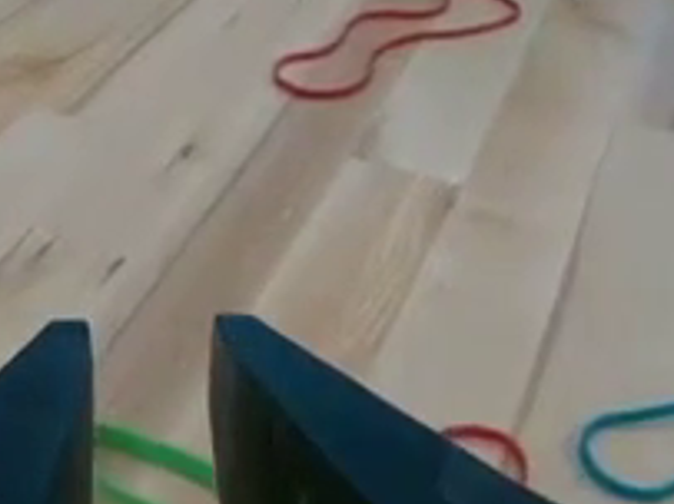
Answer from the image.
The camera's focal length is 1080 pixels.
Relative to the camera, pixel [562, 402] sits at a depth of 354 mm.
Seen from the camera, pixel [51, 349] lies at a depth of 94 mm.
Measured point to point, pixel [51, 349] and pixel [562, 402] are 277 mm apart.
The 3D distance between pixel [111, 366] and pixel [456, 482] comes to 273 mm.
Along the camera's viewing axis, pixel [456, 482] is 76 mm out.
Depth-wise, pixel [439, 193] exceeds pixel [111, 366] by 94 mm.
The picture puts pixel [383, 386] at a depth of 349 mm.
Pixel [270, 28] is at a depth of 520 mm.
